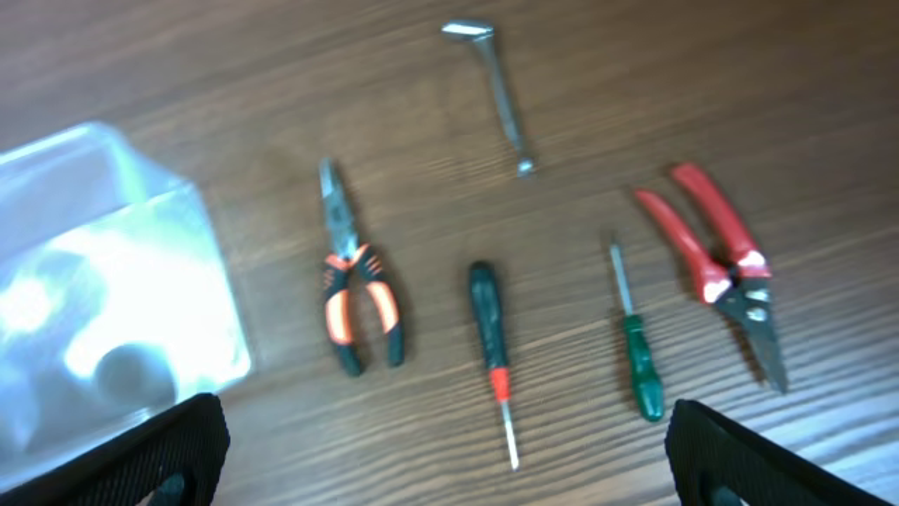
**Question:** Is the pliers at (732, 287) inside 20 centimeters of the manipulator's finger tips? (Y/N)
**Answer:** N

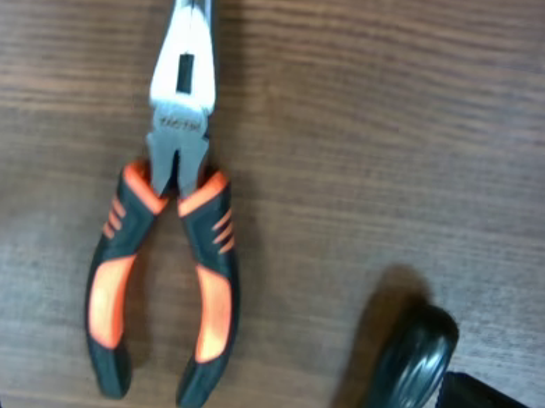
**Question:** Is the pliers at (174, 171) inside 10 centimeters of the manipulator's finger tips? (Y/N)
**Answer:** Y

